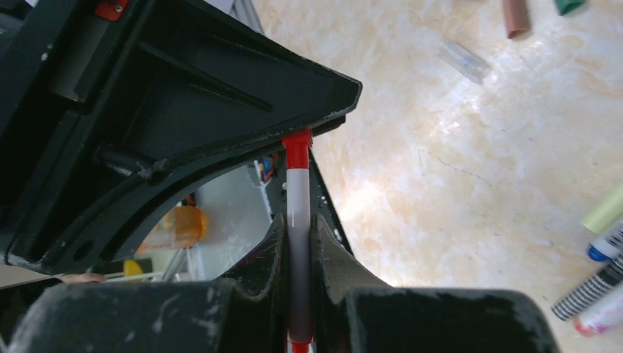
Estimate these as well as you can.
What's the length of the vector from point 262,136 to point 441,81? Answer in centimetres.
20.1
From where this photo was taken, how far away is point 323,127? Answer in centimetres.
13.9
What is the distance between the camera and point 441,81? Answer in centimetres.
25.9
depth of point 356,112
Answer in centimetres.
34.1
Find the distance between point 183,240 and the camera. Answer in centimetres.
68.7
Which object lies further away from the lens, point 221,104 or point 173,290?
point 221,104
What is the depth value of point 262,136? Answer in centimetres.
11.5
